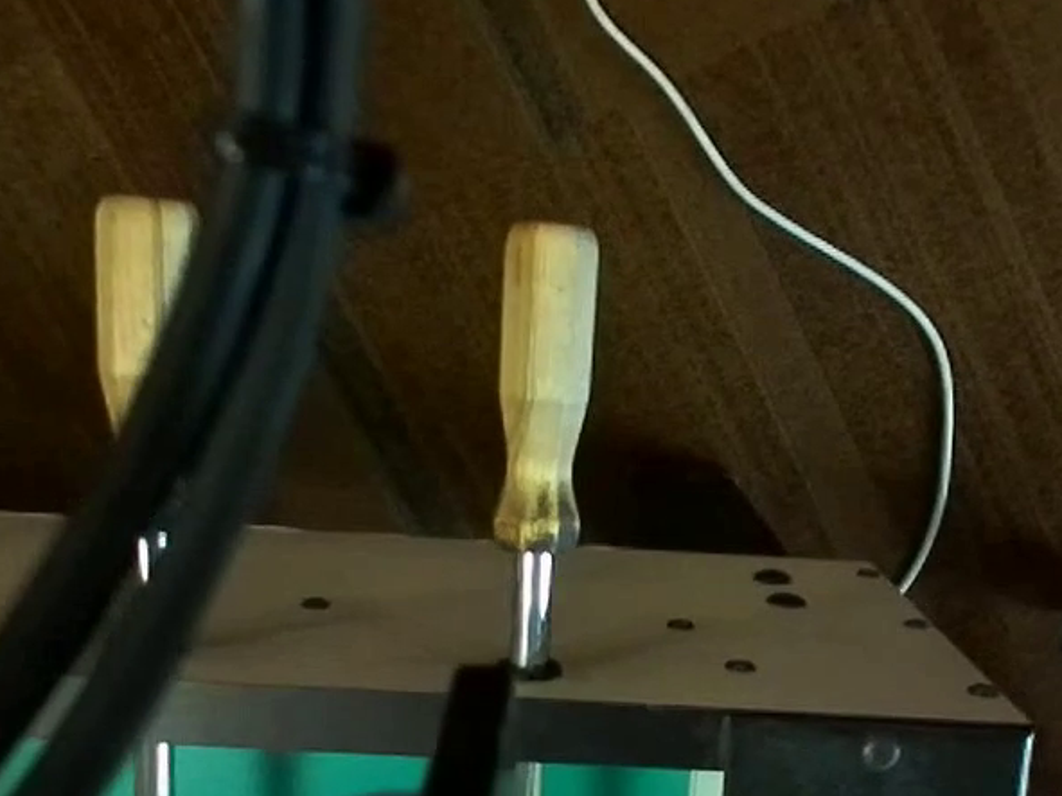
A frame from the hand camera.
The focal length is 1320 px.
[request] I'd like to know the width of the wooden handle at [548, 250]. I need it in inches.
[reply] 1.3
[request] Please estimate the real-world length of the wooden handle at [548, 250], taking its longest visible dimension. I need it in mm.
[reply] 123
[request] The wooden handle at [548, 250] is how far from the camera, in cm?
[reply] 48.4
